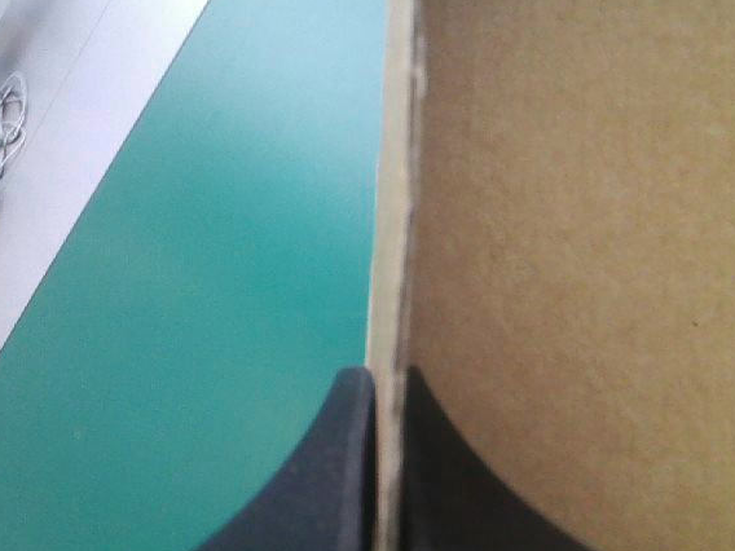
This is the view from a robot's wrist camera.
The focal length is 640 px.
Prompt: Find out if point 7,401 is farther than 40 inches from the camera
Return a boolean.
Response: False

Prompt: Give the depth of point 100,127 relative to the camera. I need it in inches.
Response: Its depth is about 72.5 inches.

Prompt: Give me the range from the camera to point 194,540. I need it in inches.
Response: Looks like 13.6 inches.

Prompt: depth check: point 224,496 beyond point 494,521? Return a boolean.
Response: True

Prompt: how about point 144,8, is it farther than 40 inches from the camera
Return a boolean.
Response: True

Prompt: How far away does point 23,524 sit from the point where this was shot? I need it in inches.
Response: It's roughly 16.8 inches from the lens.

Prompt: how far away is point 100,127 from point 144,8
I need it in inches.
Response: Estimated: 14.5 inches.

